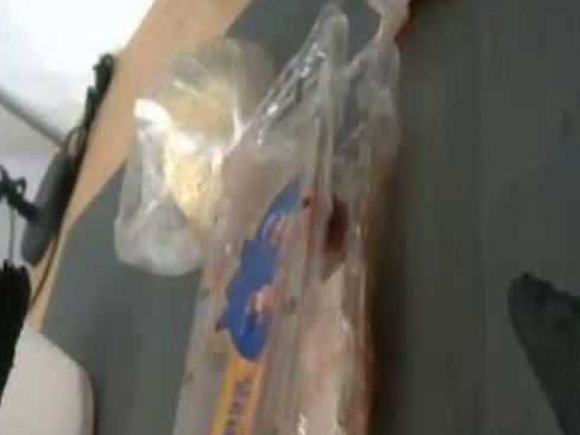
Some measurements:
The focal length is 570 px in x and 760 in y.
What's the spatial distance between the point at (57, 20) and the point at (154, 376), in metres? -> ~0.639 metres.
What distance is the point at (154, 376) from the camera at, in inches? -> ~14.6 inches.
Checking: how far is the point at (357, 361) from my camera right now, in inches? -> ~8.1 inches.
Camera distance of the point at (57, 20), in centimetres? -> ~86.5 centimetres.
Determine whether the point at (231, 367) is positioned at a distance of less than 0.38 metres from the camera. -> Yes.
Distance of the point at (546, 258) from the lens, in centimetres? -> ~18.9 centimetres.
